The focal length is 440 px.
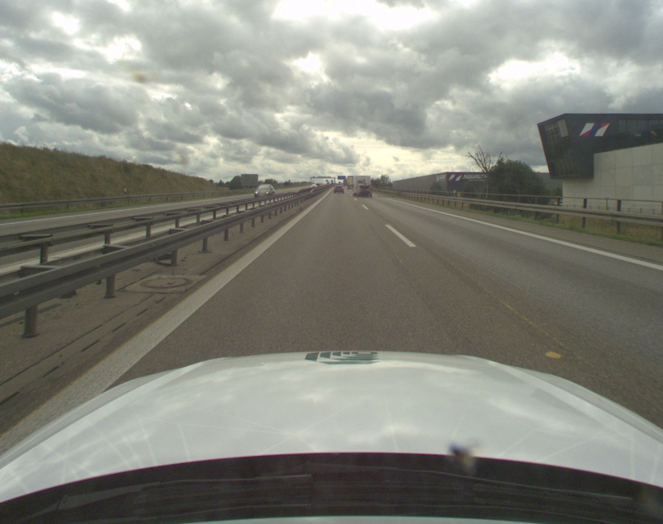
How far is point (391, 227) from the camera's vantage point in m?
15.9

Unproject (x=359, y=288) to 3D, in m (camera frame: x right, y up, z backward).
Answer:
(0.42, -0.36, -6.69)

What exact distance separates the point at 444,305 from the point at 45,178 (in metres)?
44.3

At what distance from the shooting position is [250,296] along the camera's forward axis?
6317mm

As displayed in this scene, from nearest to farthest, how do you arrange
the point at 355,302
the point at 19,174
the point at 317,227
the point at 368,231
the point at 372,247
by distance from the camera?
1. the point at 355,302
2. the point at 372,247
3. the point at 368,231
4. the point at 317,227
5. the point at 19,174

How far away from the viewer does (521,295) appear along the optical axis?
616cm

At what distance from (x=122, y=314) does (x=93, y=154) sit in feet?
191

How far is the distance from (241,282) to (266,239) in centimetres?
551

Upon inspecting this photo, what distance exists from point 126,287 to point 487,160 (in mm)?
32115

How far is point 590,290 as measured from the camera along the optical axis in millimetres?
6338

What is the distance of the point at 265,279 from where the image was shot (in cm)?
743

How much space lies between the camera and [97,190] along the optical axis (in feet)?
151

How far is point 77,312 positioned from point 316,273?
3.60 meters

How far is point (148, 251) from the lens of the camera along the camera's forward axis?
667cm

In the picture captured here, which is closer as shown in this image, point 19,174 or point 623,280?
point 623,280

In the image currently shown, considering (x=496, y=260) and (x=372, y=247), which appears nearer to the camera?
(x=496, y=260)

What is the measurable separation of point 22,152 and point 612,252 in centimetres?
4868

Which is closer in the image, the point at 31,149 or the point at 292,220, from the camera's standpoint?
the point at 292,220

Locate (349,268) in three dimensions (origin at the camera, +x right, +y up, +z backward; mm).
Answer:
(341, -90, -8246)

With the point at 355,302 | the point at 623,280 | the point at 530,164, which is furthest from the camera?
the point at 530,164

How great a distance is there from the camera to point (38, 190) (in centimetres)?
3596

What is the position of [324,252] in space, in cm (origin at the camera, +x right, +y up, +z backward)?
(-14, 24, -1019)

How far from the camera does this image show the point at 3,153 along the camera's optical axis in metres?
38.2
